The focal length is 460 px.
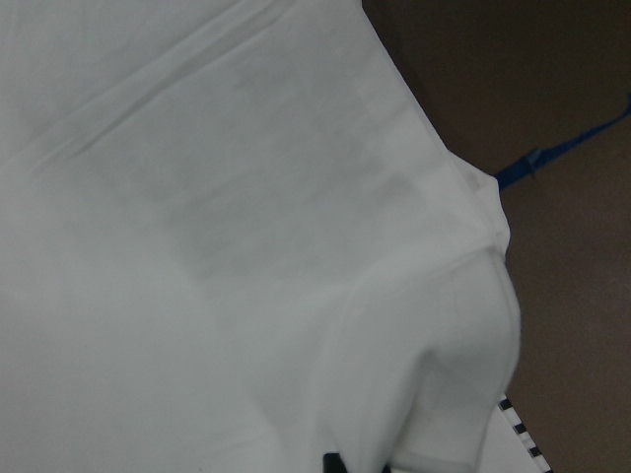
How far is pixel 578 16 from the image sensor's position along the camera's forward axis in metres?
0.243

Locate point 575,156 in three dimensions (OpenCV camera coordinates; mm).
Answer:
(146, -45, 257)

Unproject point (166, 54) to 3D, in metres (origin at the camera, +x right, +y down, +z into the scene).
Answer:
(-0.092, -0.111, 0.280)

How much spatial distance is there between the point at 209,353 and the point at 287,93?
0.180 metres

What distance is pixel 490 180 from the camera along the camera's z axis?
0.873 ft

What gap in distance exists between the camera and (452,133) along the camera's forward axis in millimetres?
266

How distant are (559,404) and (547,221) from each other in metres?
0.119

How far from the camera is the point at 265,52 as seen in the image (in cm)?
27.0

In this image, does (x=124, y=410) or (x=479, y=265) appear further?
(x=124, y=410)

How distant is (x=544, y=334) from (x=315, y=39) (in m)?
0.226

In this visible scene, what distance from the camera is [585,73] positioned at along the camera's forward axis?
0.249 m

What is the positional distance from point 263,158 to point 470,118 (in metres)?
0.125

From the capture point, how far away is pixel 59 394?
13.08 inches

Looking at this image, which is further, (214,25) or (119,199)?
(119,199)

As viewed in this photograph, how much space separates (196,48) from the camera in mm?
276

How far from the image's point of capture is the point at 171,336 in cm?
31.2

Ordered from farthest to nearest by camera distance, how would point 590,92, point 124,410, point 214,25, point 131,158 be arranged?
1. point 124,410
2. point 131,158
3. point 214,25
4. point 590,92

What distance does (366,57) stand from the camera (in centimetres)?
26.5

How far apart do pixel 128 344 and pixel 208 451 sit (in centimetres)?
9.0

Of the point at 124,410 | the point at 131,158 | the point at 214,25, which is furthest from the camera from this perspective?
the point at 124,410

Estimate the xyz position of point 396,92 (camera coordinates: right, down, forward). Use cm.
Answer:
(4.7, -8.3, 26.6)

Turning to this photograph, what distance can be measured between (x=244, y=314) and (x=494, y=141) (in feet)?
0.625
